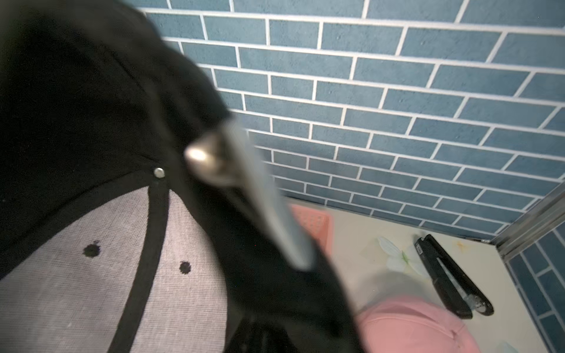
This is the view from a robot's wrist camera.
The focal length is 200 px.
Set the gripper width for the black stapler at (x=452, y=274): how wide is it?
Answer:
0.064 metres
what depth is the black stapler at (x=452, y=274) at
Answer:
0.397 metres
